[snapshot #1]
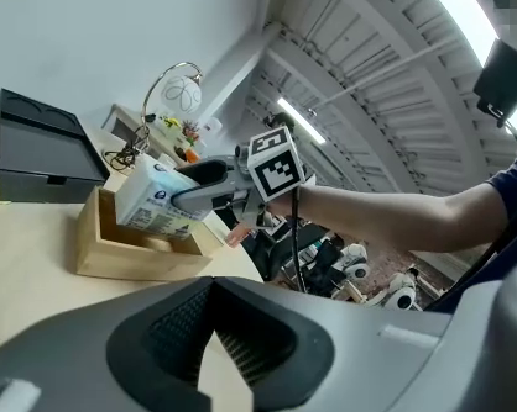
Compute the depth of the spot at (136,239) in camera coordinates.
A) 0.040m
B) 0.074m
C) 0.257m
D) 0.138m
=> C
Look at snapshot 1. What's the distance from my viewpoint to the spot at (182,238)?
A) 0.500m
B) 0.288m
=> B
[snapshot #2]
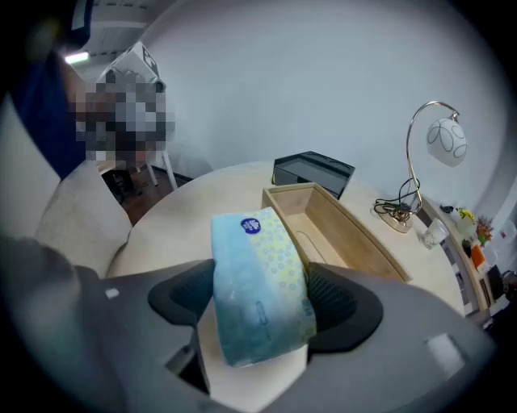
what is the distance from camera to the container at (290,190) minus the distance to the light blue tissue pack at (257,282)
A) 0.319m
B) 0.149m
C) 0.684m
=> B
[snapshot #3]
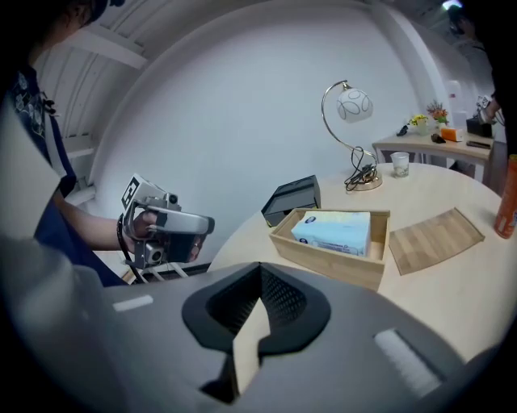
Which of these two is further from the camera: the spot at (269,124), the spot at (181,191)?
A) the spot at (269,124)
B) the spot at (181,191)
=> B
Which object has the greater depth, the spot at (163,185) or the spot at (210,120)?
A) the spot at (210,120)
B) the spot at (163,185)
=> B
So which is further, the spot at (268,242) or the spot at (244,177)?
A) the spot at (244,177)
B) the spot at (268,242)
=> A
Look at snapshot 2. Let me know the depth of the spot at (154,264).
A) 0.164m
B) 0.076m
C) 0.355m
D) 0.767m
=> A
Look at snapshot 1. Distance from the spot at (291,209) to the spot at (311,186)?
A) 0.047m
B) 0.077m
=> A
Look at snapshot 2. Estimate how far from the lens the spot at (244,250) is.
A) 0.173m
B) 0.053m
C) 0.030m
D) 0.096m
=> D
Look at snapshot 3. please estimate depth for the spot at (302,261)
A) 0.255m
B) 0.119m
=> A
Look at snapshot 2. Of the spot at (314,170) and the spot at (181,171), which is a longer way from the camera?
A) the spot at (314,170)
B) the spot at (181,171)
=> B
